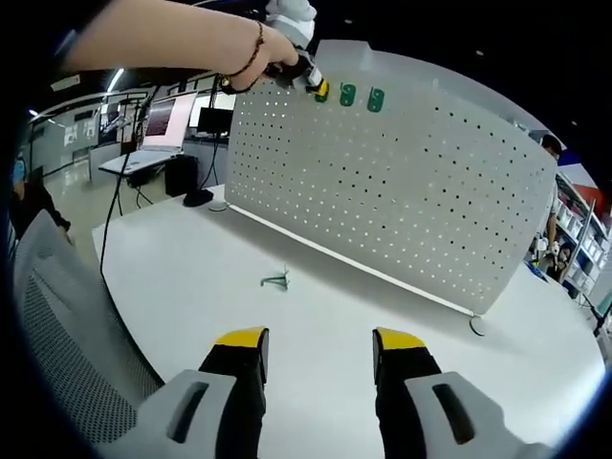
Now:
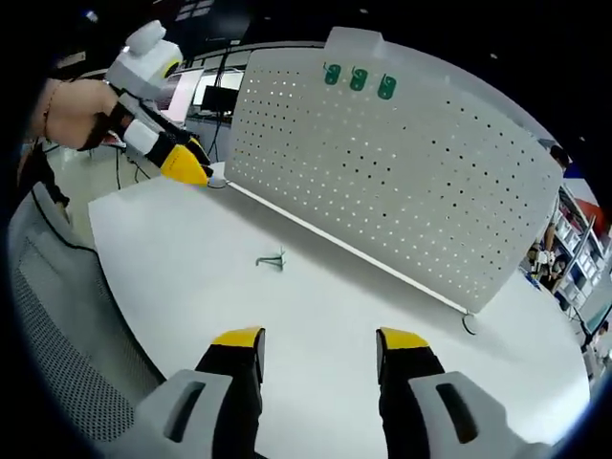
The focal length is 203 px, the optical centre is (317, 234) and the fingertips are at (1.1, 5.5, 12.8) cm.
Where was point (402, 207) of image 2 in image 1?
[400, 218]
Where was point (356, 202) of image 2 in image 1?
[355, 217]
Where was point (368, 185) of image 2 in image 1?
[365, 199]
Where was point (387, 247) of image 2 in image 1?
[389, 258]
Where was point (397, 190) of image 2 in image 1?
[394, 201]
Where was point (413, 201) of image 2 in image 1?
[411, 210]
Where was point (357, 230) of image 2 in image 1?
[358, 245]
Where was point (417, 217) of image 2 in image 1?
[416, 226]
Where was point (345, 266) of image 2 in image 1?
[349, 280]
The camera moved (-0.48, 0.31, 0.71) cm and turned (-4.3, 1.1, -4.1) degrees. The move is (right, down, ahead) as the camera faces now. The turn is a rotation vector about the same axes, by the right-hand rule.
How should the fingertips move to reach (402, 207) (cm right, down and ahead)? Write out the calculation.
Match in image 1: (400, 218)
Lens distortion: small
Without the rotation = (400, 218) rotated by (4.3, -1.1, 4.1) degrees = (398, 209)
Disparity in x = 398 - 402 = -4 px, too small to triangulate
Depth by eye: about 32.6 cm
Right of the camera: about 14.6 cm
Down from the camera: about -4.5 cm
Offset = (right, down, depth) - fingertips = (14.6, -4.5, 32.6) - (1.1, 5.5, 12.8) = (13.5, -10.0, 19.8) cm
If I closed now, would that point be between the fingertips? no
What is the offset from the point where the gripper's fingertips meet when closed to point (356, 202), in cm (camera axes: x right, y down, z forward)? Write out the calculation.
Match in image 1: (355, 217)
Lens distortion: small
Without the rotation = (355, 217) rotated by (4.3, -1.1, 4.1) degrees = (353, 204)
Disparity in x = 353 - 356 = -3 px, too small to triangulate
Depth by eye: about 36.2 cm
Right of the camera: about 7.0 cm
Down from the camera: about -5.9 cm
Offset = (right, down, depth) - fingertips = (7.0, -5.9, 36.2) - (1.1, 5.5, 12.8) = (5.9, -11.4, 23.4) cm
If I closed now, would that point be between the fingertips? no
